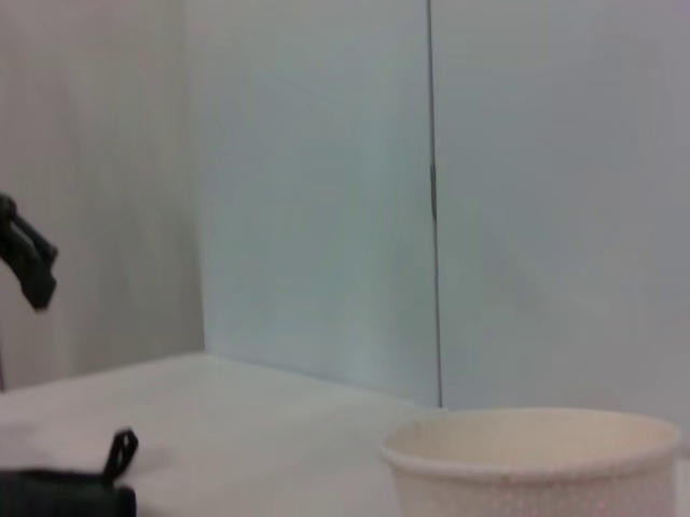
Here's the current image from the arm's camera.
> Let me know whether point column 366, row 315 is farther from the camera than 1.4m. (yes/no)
No.
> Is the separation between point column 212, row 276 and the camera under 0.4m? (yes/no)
No.
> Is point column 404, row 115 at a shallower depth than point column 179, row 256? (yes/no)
Yes.
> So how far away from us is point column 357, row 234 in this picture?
0.633m.
